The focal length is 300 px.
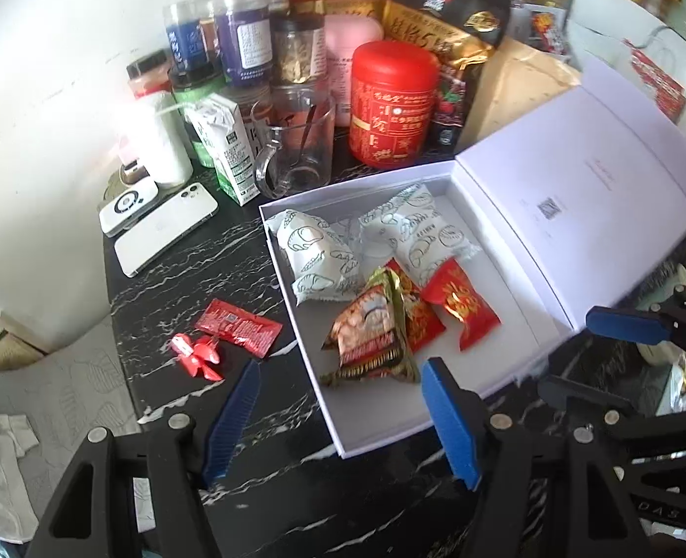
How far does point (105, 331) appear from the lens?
0.548m

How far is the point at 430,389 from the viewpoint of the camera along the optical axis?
10.8 centimetres

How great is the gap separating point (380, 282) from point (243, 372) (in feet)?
0.453

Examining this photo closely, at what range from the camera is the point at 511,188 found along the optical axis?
26.5cm

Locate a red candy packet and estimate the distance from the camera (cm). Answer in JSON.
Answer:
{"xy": [464, 301], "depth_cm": 24.6}

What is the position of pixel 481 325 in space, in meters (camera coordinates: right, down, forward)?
(0.126, 0.042, 0.252)

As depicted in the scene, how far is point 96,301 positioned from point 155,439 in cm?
72.2

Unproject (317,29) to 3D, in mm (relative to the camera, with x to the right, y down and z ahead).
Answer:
(-27, -266, 241)

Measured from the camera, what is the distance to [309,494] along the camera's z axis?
201 millimetres

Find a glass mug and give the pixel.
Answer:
(297, 155)

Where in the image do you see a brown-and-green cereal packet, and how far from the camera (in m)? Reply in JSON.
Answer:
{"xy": [371, 336], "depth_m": 0.208}

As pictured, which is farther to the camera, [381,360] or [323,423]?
[323,423]

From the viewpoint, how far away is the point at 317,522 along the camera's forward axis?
188 millimetres

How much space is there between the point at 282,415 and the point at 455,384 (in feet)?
0.598

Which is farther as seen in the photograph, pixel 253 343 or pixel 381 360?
pixel 253 343

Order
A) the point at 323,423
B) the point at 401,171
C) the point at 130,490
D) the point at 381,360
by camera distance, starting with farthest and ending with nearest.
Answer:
the point at 401,171 → the point at 323,423 → the point at 381,360 → the point at 130,490

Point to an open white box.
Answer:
(403, 430)

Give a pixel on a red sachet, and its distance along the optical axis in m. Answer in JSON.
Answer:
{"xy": [240, 327], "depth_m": 0.262}

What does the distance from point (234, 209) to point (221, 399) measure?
0.300m

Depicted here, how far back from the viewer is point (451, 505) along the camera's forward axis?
0.193m

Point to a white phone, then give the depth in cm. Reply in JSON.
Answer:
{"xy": [164, 233], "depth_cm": 31.5}

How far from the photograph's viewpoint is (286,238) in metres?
0.241

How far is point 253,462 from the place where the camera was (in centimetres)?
21.2
